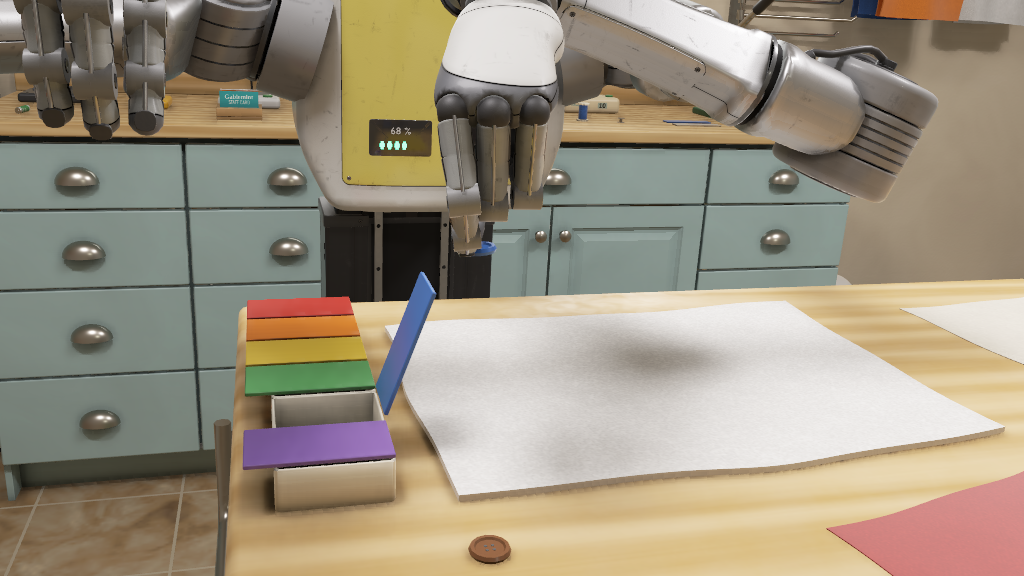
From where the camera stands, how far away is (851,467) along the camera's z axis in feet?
2.00

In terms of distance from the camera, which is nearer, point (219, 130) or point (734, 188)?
point (219, 130)

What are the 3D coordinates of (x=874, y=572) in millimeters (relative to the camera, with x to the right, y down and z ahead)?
(200, 157, 496)

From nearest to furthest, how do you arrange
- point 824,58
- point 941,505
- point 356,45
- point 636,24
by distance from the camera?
point 941,505 → point 636,24 → point 824,58 → point 356,45

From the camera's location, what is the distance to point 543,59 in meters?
0.50

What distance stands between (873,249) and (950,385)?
8.722ft

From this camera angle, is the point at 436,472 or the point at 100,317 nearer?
the point at 436,472

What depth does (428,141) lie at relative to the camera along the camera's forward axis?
994 millimetres

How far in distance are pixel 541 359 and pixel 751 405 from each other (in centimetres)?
17.5

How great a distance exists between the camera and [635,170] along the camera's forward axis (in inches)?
89.48

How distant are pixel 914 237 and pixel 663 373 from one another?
9.419ft

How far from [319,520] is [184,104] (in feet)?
6.50

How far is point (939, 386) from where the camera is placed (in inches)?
29.74

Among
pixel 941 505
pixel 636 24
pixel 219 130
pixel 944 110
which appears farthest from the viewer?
pixel 944 110

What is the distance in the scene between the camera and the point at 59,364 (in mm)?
2049

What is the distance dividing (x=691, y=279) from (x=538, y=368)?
173.8cm

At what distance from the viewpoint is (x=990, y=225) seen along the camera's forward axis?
10.968 feet

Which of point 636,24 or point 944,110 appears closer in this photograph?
point 636,24

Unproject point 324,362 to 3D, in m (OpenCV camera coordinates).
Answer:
(-0.138, 0.055, 0.661)

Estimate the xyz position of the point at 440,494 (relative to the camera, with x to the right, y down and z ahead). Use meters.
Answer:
(-0.044, 0.126, 0.550)

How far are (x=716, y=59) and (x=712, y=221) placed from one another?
5.781 ft

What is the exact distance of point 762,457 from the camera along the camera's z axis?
607 millimetres

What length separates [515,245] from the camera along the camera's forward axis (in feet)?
7.39
